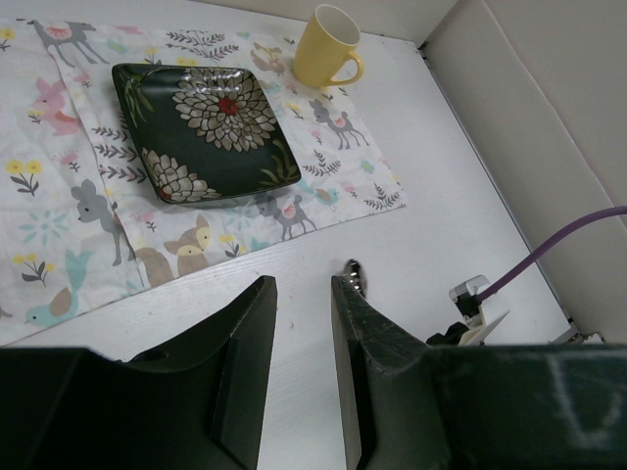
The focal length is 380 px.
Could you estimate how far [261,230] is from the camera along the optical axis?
0.467m

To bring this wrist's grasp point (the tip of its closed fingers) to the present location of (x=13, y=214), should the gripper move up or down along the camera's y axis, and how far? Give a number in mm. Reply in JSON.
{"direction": "up", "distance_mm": 40}

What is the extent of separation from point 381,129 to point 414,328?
352mm

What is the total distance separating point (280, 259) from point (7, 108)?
323 mm

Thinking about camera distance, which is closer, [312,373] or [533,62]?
[312,373]

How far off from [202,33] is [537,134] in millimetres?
649

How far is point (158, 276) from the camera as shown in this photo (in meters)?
0.388

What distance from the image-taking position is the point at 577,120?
70.2 centimetres

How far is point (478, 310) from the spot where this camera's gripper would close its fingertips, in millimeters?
262

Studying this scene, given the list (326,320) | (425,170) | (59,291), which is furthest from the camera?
(425,170)

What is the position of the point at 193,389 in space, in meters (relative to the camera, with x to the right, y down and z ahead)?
(-0.017, 0.020, 0.052)

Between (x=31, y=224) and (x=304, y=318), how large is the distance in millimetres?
289

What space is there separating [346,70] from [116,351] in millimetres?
595

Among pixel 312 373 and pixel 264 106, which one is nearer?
pixel 312 373

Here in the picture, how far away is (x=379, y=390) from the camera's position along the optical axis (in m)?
0.046

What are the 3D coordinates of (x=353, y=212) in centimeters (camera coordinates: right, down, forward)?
(5.4, -4.0, 55.9)

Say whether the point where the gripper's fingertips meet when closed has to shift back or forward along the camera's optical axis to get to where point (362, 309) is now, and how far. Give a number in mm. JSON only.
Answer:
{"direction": "back", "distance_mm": 45}

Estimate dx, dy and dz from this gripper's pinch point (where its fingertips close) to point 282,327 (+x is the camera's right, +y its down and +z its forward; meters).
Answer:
(-0.032, 0.082, 0.285)

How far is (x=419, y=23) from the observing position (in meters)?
0.831

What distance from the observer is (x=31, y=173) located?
1.210ft

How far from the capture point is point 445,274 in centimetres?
60.5

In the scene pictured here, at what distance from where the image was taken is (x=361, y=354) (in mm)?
73

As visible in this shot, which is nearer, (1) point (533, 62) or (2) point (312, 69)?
(2) point (312, 69)

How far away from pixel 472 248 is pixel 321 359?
0.371 m

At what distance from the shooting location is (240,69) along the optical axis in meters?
0.531

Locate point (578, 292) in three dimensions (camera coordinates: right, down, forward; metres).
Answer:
(0.519, 0.102, 0.750)

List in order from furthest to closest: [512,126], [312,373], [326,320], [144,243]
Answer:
1. [512,126]
2. [326,320]
3. [312,373]
4. [144,243]
